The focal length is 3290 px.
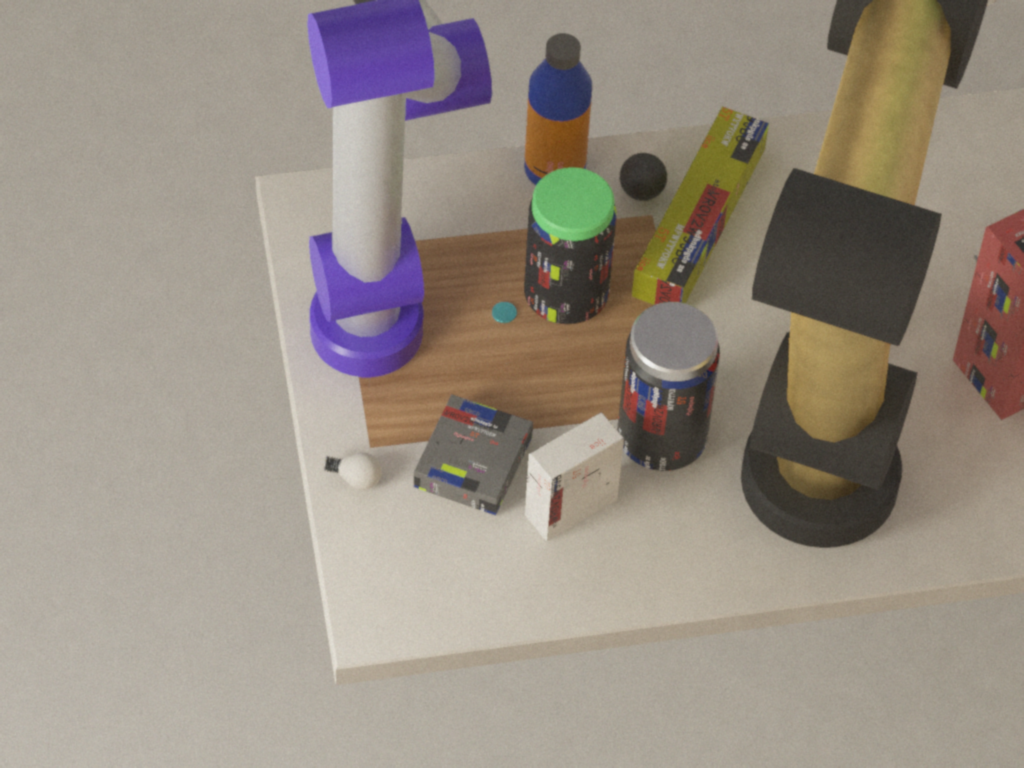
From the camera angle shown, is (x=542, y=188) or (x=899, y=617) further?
(x=899, y=617)

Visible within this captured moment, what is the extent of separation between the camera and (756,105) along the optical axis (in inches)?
150.87

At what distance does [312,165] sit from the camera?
376.1 cm

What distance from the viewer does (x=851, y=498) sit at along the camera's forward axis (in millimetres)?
2702

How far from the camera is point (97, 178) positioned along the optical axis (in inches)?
147.26

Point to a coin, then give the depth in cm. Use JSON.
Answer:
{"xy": [504, 312], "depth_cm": 283.7}

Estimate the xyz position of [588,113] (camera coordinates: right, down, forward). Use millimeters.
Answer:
(66, -235, 2851)

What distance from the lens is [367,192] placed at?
102.26 inches

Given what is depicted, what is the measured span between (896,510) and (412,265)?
0.45m

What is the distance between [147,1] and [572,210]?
50.86 inches

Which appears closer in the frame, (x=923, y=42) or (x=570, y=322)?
(x=923, y=42)

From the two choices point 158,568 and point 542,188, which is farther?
point 158,568

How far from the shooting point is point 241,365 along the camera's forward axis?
141.78 inches

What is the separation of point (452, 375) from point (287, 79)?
1.11m

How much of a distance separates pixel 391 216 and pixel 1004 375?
0.54m

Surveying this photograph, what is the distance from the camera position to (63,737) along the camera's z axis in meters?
3.34

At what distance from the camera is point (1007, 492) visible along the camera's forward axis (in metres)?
2.75

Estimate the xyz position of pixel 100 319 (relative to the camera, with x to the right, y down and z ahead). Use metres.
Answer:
(-0.455, -0.071, 3.630)
